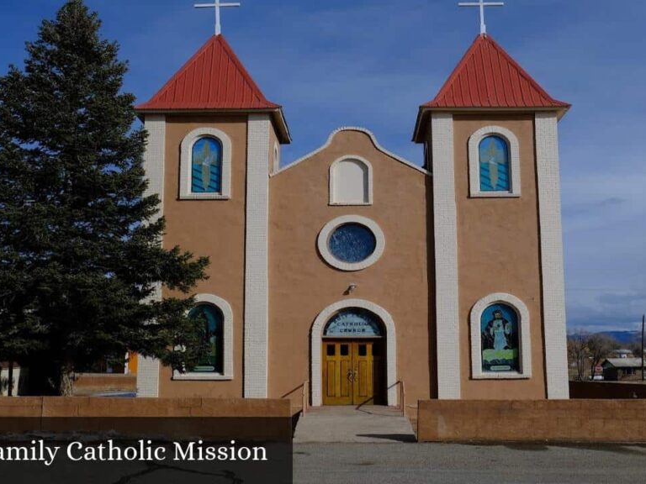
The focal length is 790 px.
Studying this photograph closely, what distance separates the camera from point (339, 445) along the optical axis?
596 inches

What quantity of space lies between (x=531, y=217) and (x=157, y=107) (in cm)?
1065

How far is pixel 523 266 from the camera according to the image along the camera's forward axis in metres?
21.1

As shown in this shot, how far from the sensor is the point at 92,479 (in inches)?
451

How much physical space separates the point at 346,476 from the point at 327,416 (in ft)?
22.5

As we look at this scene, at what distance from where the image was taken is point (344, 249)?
21.5m

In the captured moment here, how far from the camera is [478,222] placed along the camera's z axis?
70.3 feet

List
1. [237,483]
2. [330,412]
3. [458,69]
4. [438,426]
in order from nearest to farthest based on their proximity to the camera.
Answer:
[237,483]
[438,426]
[330,412]
[458,69]

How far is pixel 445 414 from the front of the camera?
15291 millimetres

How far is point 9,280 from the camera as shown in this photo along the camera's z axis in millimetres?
17190

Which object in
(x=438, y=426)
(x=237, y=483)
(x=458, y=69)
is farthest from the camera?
(x=458, y=69)

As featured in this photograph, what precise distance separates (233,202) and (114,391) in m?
24.0

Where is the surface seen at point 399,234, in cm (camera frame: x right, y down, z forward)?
(209, -19, 2151)

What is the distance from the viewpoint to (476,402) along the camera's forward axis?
599 inches

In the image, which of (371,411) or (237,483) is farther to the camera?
(371,411)

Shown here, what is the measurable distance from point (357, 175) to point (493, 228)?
3.98 metres

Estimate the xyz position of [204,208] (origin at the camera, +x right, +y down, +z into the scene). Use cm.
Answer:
(-322, -91, 2161)

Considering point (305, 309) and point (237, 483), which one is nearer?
point (237, 483)

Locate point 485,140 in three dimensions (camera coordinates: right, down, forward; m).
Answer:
(4.51, -2.81, 21.97)

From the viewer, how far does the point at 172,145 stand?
22.0 m

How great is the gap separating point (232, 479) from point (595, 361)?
2845 inches

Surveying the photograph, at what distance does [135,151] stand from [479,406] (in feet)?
33.6

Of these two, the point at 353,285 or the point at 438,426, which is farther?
the point at 353,285
